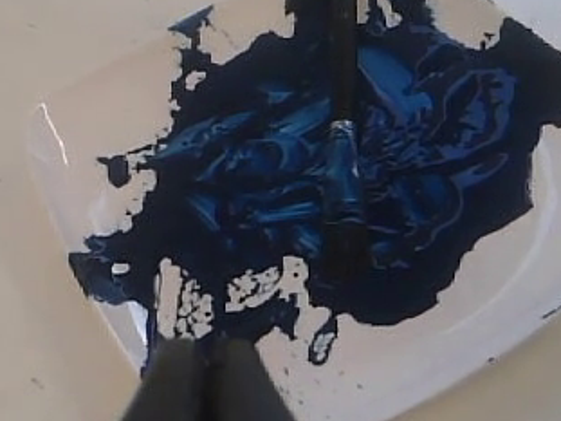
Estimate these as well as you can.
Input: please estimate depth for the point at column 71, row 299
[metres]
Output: Around 0.398 m.
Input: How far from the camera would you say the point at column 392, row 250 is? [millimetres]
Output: That's 390 mm.
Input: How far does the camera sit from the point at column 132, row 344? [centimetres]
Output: About 37.2 cm.
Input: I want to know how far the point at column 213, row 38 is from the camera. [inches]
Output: Somewhere near 18.7 in.
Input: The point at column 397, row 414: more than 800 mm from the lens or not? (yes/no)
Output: No
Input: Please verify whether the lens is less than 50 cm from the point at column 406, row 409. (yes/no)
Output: Yes
